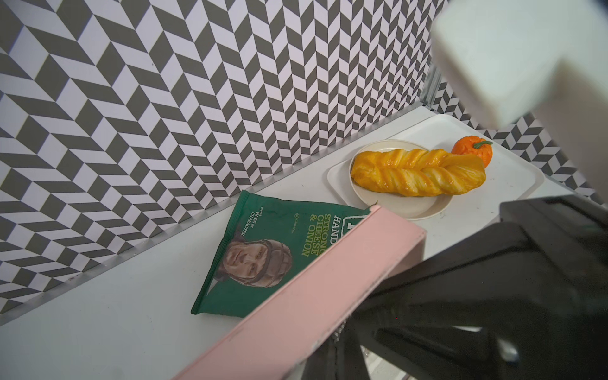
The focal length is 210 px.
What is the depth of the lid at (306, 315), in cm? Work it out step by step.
True size ~ 2.6 cm
Opposite edges: (282, 287), (326, 338)
Size in pixels = sqrt((326 - 282)**2 + (338 - 287)**2) = 67 px
Depth = focal length * true size / size in pixels = 210 * 2.6 / 67 = 8.1 cm
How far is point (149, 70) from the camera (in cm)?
24.2
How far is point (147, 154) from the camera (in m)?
0.293
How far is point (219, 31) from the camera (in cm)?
25.6
